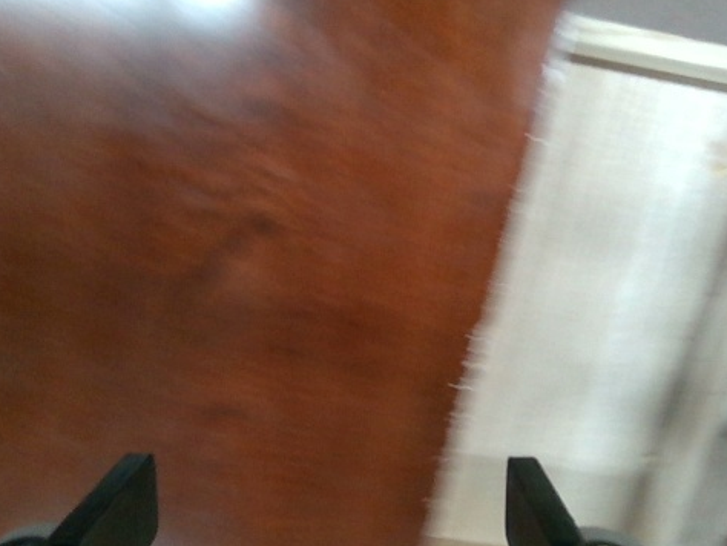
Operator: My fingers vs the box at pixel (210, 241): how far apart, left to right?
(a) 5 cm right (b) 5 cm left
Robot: b
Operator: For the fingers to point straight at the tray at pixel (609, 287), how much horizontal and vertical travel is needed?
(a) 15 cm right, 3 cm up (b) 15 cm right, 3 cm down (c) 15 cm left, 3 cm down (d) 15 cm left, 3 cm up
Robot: a
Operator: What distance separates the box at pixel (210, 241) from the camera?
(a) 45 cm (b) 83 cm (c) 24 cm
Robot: c
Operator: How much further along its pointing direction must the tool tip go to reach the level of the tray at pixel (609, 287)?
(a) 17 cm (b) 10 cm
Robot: a
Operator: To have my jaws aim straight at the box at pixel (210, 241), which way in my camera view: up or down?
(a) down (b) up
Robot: b
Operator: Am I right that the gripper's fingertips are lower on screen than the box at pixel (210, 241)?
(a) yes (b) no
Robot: a
